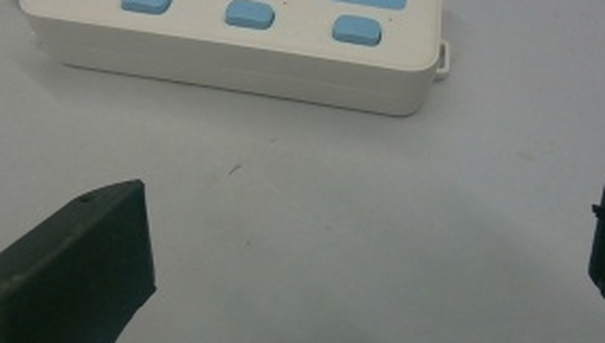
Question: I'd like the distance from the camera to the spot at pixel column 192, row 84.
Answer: 20.2 cm

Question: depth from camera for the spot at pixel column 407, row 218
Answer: 16.6 cm

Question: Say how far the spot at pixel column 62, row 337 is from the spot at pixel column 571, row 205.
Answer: 16.8 cm

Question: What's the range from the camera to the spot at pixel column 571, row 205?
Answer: 16.8 cm

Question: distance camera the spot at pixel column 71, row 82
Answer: 20.3 cm

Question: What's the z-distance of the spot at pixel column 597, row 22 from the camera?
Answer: 22.1 cm

